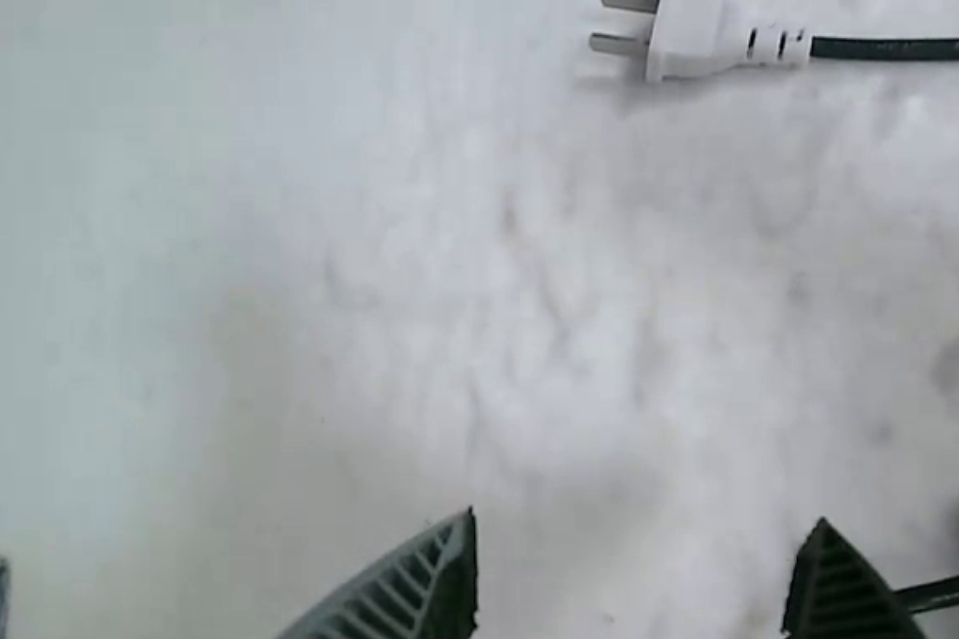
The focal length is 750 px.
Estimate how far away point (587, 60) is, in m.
0.20
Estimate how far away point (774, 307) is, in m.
0.17
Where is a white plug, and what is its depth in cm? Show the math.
Location: (691, 42)
Opposite edges: (590, 41), (810, 41)
Apparent size = 810 - 590 = 220 px
Physical size: about 5.4 cm
Distance from the camera = focal length * physical size / apparent size = 750 * 5.4 / 220 = 18.4 cm
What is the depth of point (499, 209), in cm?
19.4
